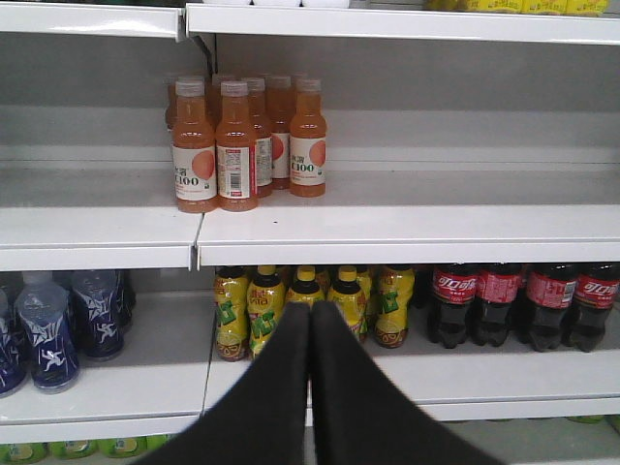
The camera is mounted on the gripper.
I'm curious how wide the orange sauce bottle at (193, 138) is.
5.9 centimeters
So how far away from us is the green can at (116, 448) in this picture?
96.9 centimeters
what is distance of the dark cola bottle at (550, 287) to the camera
87.7 centimeters
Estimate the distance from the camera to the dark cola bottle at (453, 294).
88.1 centimeters
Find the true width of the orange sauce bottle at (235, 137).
5.5 centimeters
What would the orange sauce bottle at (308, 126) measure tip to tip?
19.7 centimeters
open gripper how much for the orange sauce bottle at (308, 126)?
5.7 centimeters
